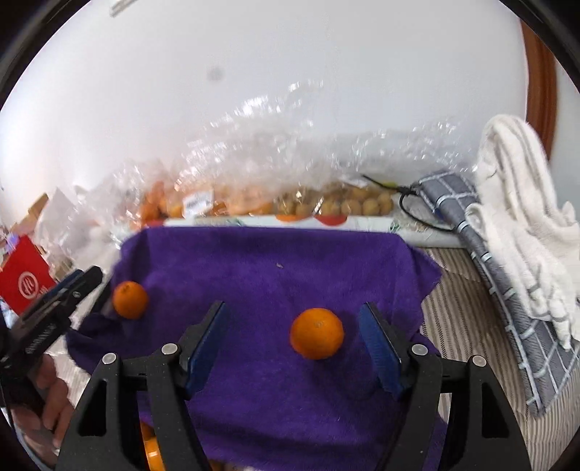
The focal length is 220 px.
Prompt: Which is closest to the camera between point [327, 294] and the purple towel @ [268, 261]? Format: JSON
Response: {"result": "point [327, 294]"}

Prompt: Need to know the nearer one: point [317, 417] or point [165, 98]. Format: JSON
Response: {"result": "point [317, 417]"}

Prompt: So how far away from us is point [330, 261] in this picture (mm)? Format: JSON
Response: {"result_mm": 218}

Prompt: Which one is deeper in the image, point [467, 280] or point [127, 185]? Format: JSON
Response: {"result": "point [127, 185]"}

